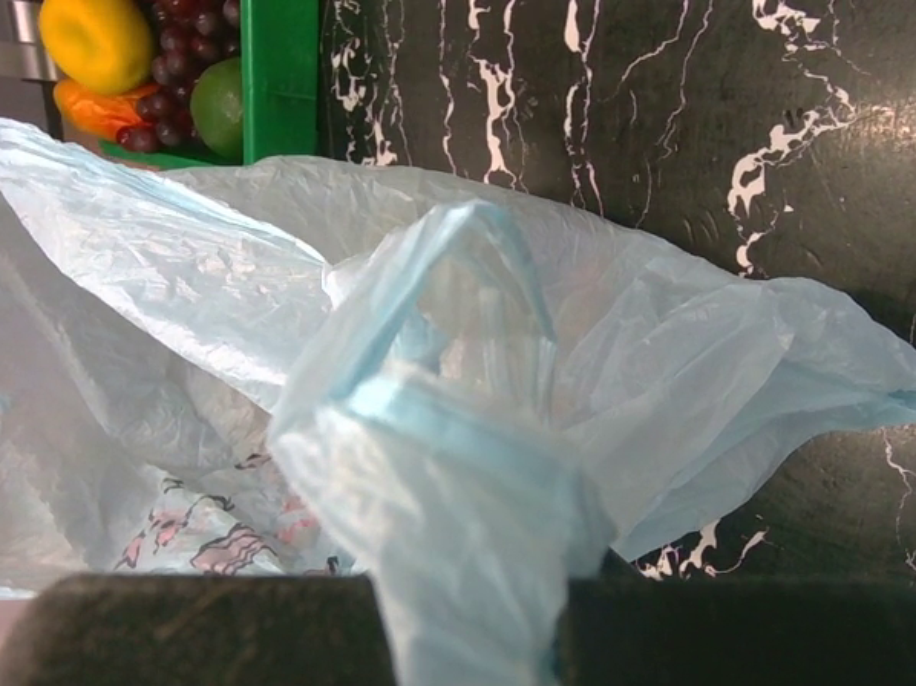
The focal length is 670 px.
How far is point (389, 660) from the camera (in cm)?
3.5
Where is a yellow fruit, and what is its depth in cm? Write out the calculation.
Location: (97, 37)
Edges: (45, 47), (153, 47)
Apparent size = 153 − 45 = 108 px
Physical size ≈ 7.4 cm
Distance from the camera = focal length × physical size / apparent size = 670 × 7.4 / 108 = 45.9 cm
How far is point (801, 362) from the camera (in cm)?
24.2
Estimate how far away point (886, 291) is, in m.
0.277
